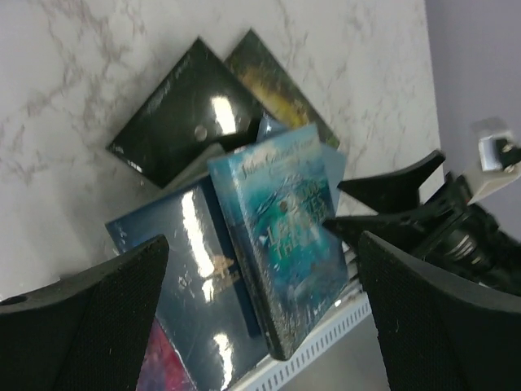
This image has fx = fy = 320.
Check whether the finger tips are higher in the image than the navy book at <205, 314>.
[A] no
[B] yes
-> B
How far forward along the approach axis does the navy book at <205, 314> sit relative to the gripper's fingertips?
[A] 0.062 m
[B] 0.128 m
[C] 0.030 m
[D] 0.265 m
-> C
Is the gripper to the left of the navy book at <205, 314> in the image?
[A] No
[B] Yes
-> A
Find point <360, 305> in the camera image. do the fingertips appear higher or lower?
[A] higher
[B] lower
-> A
